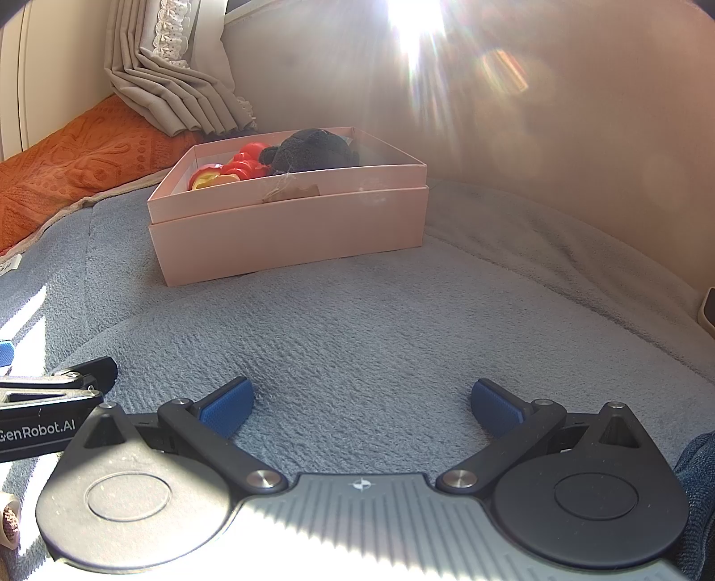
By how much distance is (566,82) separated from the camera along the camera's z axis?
25.3 centimetres

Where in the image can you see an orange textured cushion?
(67, 156)

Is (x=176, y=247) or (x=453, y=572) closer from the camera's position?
(x=453, y=572)

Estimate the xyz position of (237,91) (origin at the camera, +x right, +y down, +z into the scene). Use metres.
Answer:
(-0.279, -0.465, 0.598)

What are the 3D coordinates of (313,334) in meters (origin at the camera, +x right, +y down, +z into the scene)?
(-0.027, 0.019, 0.188)

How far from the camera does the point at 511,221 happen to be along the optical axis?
292 millimetres

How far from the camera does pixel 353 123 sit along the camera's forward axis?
461 mm

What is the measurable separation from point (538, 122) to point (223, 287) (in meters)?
0.362

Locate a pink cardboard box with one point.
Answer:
[291, 233]

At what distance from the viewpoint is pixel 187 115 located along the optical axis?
1.531 feet

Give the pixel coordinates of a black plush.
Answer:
(312,149)

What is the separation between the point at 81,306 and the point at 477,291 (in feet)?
1.007

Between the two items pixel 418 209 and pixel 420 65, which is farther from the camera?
pixel 420 65

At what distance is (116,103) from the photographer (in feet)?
1.565

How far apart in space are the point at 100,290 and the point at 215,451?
0.236 metres

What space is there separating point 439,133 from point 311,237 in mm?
255

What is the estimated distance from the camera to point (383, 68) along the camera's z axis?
1.258ft

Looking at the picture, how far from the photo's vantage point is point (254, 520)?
0.045 meters

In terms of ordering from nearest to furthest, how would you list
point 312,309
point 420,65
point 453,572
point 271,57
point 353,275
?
point 453,572
point 312,309
point 353,275
point 420,65
point 271,57

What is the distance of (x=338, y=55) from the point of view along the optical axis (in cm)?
41.3
